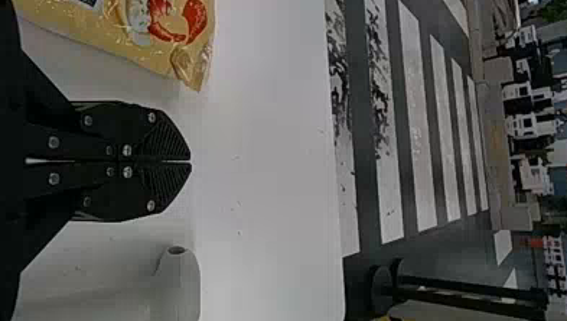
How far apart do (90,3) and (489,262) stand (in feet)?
19.687

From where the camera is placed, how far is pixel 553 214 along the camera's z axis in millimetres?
10177

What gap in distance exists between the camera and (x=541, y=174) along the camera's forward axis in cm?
714.9

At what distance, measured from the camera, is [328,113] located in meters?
0.536

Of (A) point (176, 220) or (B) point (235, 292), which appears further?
(B) point (235, 292)

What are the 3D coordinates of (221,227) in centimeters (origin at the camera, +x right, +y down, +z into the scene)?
(-6.9, 7.5, 35.2)

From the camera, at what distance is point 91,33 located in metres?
0.235

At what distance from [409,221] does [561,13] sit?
13416mm

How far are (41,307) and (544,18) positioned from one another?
1562.9cm

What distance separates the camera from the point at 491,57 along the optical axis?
5.555 m

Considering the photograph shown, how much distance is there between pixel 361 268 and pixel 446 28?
3928 millimetres

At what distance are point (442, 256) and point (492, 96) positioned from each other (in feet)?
14.968

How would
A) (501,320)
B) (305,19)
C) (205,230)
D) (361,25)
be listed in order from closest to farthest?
(205,230), (305,19), (501,320), (361,25)

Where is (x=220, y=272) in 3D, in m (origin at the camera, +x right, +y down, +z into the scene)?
(-0.070, 0.123, 0.345)

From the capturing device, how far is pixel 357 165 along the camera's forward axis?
82.62 inches

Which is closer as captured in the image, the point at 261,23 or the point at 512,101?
the point at 261,23

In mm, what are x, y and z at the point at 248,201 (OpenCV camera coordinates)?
(-42, 50, 386)

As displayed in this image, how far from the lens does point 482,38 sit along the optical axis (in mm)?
5778

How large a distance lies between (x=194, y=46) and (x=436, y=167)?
3514mm

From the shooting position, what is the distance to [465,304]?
5.713 feet

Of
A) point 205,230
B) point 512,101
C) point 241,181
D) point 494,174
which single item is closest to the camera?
point 205,230

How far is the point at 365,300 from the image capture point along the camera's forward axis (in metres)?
2.009

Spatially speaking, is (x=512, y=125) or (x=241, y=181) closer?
(x=241, y=181)
